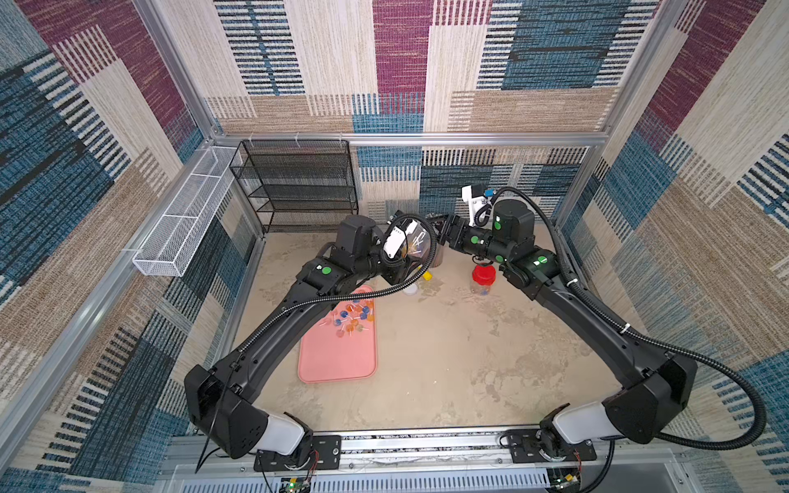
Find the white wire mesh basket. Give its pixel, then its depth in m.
(166, 250), 0.714 m
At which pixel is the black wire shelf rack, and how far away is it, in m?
(286, 183), 1.106 m
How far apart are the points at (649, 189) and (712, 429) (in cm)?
56.9
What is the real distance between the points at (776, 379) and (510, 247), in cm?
52.9
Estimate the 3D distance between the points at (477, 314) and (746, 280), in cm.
59.1
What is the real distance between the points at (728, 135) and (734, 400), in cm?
52.7
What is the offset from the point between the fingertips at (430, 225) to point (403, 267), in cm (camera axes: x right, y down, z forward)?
-6.2, 9.3, -7.8
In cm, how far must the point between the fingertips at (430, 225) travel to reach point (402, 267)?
13.8
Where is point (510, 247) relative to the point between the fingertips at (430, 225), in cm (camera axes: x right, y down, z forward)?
12.2, 5.5, -17.0
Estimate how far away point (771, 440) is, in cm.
56.8
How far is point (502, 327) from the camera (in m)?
0.964
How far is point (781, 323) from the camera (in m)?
0.542
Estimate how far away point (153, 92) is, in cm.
73.7
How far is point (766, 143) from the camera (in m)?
0.554
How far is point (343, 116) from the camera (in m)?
0.923
